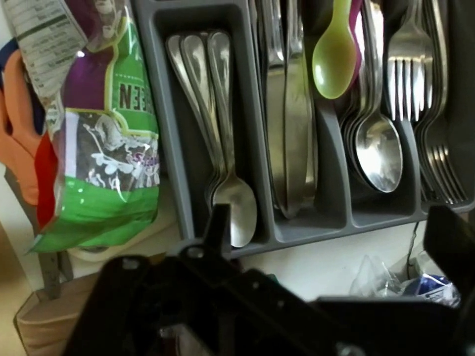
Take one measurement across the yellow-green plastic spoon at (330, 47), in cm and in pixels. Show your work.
Physical size ≈ 3.2 cm
Opposite edges: (315, 46), (356, 51)
Size in the image = √((356 − 315)² + (51 − 46)²) = 41 px
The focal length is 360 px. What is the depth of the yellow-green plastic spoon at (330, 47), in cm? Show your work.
Distance from the camera = focal length × physical size / size in the image = 360 × 3.2 / 41 = 28.1 cm
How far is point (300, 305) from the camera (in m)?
0.084
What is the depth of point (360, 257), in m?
0.356
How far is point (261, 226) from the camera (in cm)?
29.5
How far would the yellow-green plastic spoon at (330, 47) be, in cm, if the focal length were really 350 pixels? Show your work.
Distance from the camera = focal length × physical size / size in the image = 350 × 3.2 / 41 = 27.3 cm
